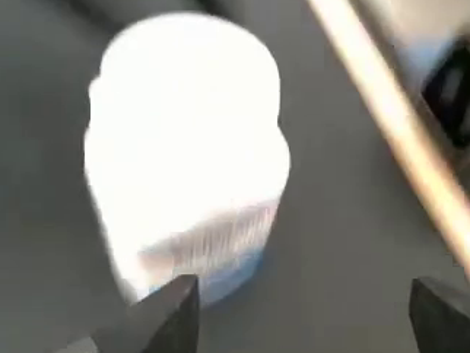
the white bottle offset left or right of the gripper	Left 0.026 metres.
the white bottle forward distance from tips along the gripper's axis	0.012 metres.
